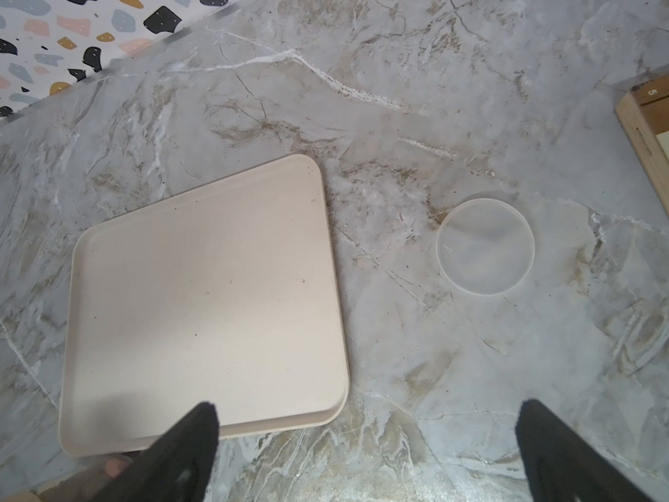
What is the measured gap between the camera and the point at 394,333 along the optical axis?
0.983ft

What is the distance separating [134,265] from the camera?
446mm

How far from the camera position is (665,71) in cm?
24.4

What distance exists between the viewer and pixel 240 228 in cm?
38.9

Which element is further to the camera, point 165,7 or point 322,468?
point 165,7

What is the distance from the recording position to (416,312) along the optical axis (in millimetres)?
295

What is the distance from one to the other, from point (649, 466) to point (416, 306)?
0.20 meters

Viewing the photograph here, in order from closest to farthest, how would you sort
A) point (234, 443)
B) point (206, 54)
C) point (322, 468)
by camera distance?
point (322, 468) < point (234, 443) < point (206, 54)

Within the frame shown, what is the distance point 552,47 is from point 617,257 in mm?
205

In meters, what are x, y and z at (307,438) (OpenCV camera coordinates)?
(-0.024, 0.171, 0.317)

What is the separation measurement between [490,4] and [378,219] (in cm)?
25.6

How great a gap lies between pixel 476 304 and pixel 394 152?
0.17 m

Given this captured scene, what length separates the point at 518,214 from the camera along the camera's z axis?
10.61 inches

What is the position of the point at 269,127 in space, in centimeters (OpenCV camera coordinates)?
(-7.9, -14.7, 40.6)

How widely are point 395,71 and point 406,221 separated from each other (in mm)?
170

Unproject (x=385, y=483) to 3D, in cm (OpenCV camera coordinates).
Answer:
(4.8, 19.3, 28.2)

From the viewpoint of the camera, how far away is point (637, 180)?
0.24 meters

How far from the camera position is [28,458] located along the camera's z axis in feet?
1.51

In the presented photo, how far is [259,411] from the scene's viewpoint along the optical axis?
33.9 centimetres

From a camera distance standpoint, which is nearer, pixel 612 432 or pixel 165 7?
pixel 612 432

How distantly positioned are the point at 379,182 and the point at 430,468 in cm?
25.5

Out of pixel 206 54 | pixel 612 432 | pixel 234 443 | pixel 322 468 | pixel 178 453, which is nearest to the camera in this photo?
pixel 178 453

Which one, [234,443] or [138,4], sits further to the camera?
[138,4]
